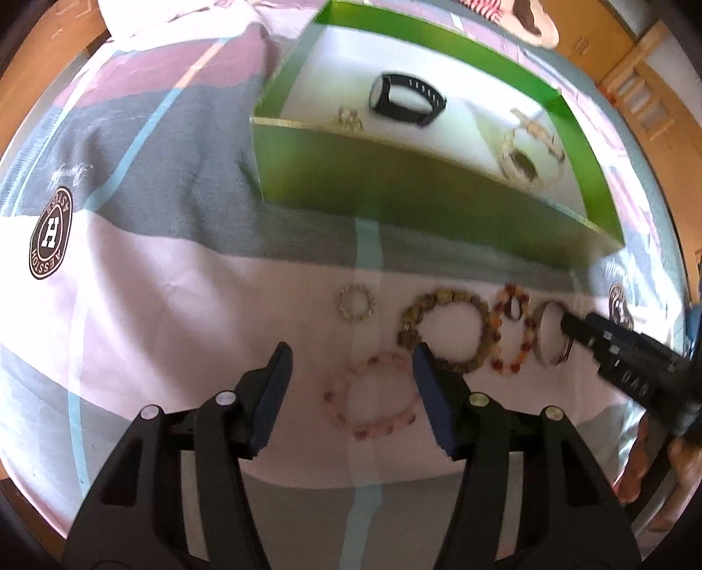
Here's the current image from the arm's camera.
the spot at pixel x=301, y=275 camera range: 6.0 inches.
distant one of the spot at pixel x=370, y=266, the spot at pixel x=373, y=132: The spot at pixel x=373, y=132.
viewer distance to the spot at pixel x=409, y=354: 6.0 inches.
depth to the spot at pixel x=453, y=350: 6.2 inches.
